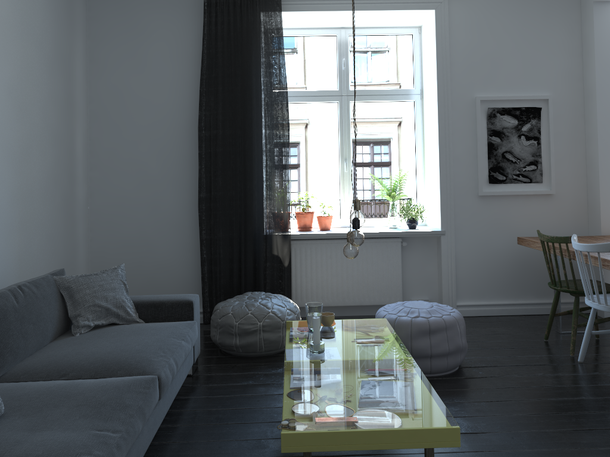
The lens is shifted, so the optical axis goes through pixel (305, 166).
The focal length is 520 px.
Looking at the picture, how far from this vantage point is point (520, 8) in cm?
477

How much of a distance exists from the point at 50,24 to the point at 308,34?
2.32m

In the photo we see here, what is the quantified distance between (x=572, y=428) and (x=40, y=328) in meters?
2.76

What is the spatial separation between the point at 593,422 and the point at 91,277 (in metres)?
2.88

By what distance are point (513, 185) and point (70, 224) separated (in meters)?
3.81

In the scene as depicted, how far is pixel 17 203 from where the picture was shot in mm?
3438

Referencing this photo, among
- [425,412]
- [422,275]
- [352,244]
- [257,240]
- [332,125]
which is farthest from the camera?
[425,412]

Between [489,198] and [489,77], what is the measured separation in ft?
3.58

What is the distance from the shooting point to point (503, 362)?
350cm

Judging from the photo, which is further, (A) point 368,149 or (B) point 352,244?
(A) point 368,149

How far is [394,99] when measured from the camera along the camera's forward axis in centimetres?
520

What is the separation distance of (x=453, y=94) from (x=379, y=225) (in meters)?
1.45

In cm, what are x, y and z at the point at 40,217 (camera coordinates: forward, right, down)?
(374, -189, 37)

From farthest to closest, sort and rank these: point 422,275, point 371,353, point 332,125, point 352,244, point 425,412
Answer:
point 371,353, point 425,412, point 332,125, point 422,275, point 352,244

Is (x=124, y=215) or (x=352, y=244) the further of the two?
(x=124, y=215)

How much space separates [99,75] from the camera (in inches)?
184

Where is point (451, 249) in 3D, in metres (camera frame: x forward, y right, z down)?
(4.67, 1.31, 0.74)

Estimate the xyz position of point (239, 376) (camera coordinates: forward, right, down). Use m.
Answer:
(3.34, -0.42, 1.34)

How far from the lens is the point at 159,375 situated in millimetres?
2413

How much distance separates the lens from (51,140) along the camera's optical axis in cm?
394

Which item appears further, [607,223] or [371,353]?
[371,353]

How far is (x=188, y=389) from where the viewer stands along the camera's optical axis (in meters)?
3.15

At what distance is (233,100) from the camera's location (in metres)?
4.54
